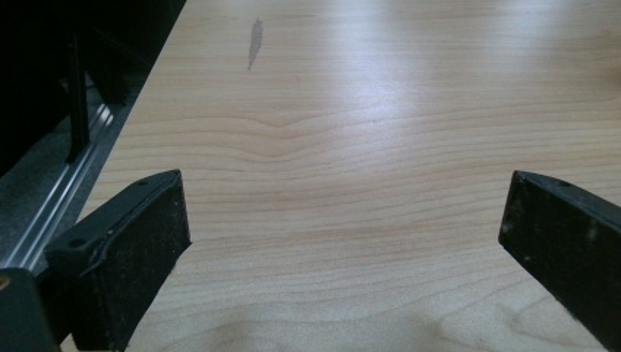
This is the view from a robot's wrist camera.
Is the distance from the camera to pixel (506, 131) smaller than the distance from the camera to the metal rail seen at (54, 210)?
Yep
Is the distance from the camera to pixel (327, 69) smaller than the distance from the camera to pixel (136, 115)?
Nope
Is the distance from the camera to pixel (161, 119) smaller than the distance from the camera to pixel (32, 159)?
Yep
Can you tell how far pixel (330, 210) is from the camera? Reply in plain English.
The camera depth at pixel (330, 210) is 15.8 centimetres.
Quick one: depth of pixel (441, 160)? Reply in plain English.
The camera's distance to pixel (441, 160) comes out to 18.1 centimetres.
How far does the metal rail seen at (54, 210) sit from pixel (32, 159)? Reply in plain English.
A string stretched from pixel (32, 159) to the metal rail seen at (54, 210) would measure 17.7 centimetres.
